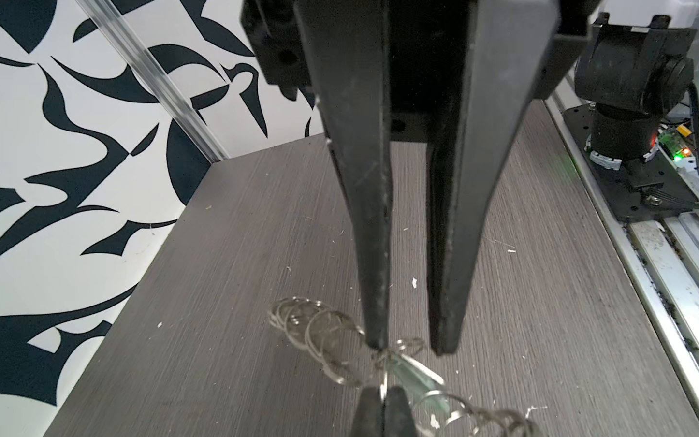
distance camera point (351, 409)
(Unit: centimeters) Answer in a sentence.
Seen from the camera, point (351, 409) lies at a depth of 31.3 centimeters.
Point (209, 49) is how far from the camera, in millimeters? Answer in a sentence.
From where the picture was taken, point (209, 49) is about 690 millimeters away.
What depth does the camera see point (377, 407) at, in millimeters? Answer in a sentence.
The camera sees point (377, 407) at a depth of 81 millimeters.
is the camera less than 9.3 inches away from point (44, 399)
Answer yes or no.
No.
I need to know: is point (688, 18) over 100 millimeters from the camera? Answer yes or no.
Yes.
